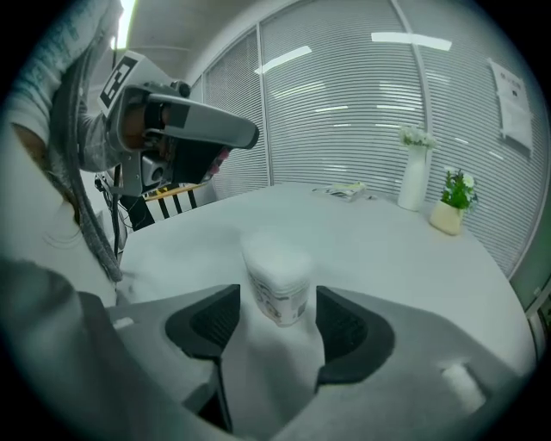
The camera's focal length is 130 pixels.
how far away is the spot at pixel (203, 118) from the camera in this shot
Roughly is fine. Answer in a sentence.
=> It's roughly 8cm from the lens.
how far away is the spot at pixel (228, 105) from the camera in this shot
Roughly is fine. Answer in a sentence.
=> It's roughly 109cm from the lens.
how far away is the cotton swab container located at (278, 289) from the camera in this shot
Roughly is fine. Answer in a sentence.
=> It's roughly 9cm from the lens.
how far away is the spot at pixel (288, 304) from the camera in this shot
Roughly is fine. Answer in a sentence.
=> It's roughly 10cm from the lens.
how far away is the spot at pixel (354, 284) from the camera in this shot
Roughly is fine. Answer in a sentence.
=> It's roughly 15cm from the lens.
how far away is the spot at pixel (357, 156) from the camera in this shot
Roughly is fine. Answer in a sentence.
=> It's roughly 68cm from the lens.
Depth estimate for the spot at pixel (288, 169), please. Roughly is fine. Tell me briefly.
=> 101cm, roughly.
Can you measure the spot at pixel (228, 105) to the spot at pixel (288, 169)? Roughly is fine. Tell me briefly.
=> roughly 104cm
